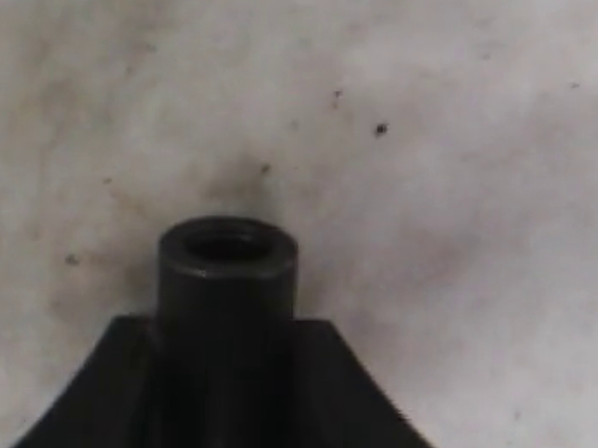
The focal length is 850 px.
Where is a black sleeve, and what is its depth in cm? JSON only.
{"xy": [226, 280], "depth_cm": 9.9}
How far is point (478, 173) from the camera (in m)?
0.127
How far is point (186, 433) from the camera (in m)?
0.105
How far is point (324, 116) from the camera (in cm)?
12.0
